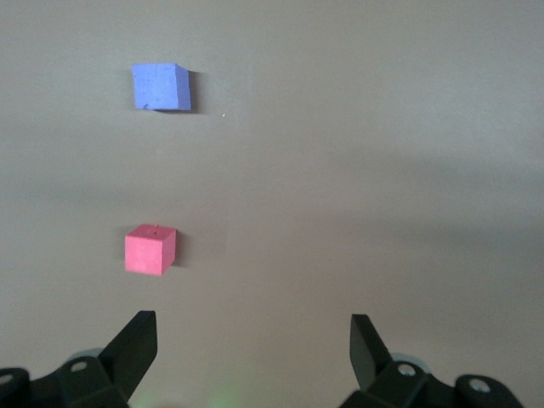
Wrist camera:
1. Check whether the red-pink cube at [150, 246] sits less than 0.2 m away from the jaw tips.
no
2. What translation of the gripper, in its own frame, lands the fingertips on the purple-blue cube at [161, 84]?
left: 0.144 m, up: 0.204 m, forward: 0.301 m
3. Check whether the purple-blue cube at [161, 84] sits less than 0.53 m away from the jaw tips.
yes
